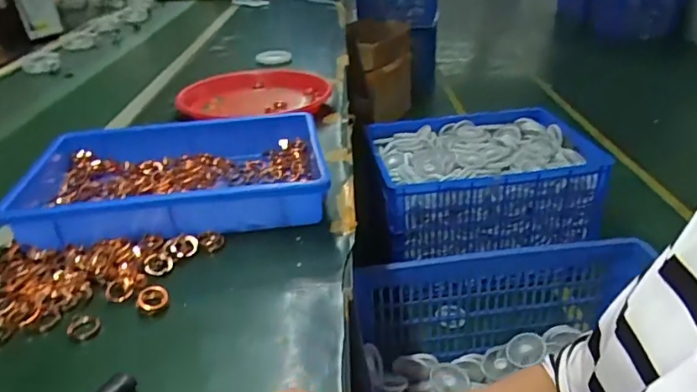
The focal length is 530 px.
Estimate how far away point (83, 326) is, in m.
0.486
